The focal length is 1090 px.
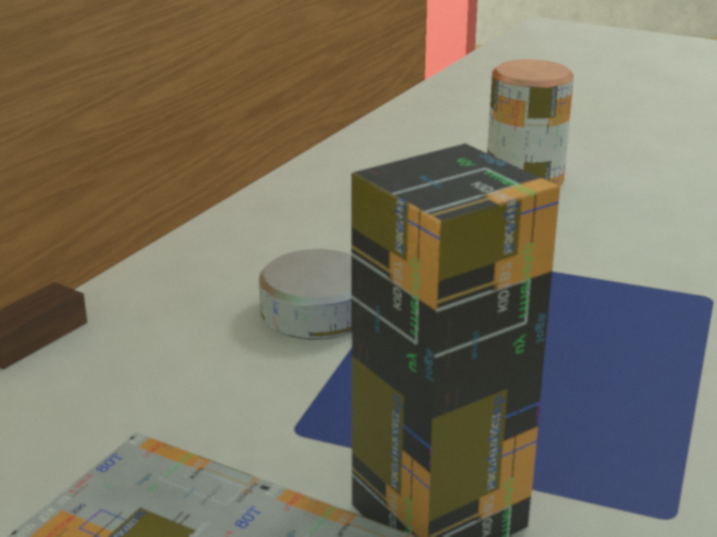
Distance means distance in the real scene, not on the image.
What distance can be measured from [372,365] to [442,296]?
8.0 centimetres

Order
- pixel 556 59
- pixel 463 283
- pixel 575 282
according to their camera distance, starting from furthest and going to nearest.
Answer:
pixel 556 59 > pixel 575 282 > pixel 463 283

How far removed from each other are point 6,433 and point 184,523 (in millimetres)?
178

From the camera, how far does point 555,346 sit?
77.1cm

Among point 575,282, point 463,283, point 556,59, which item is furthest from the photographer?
point 556,59

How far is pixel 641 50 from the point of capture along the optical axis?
1.435m

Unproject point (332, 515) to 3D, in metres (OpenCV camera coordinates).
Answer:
(-0.014, 0.129, 0.567)

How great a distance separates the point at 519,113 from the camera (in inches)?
38.33

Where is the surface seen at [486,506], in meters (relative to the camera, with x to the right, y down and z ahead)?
(0.067, 0.125, 0.571)

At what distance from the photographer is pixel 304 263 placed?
2.653 feet

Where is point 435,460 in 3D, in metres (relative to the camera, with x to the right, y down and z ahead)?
(0.038, 0.094, 0.533)

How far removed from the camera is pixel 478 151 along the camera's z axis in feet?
1.791

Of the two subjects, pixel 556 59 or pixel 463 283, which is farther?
pixel 556 59

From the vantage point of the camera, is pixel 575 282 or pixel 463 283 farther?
pixel 575 282

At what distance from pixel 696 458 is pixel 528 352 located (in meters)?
0.182

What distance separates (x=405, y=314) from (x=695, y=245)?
1.577ft

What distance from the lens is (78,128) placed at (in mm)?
1061

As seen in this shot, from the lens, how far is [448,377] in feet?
1.688

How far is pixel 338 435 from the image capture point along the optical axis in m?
0.677

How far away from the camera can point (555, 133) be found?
3.231ft

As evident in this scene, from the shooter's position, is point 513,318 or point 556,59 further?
point 556,59

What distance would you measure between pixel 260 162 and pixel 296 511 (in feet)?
2.773

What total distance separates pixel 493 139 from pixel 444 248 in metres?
0.544
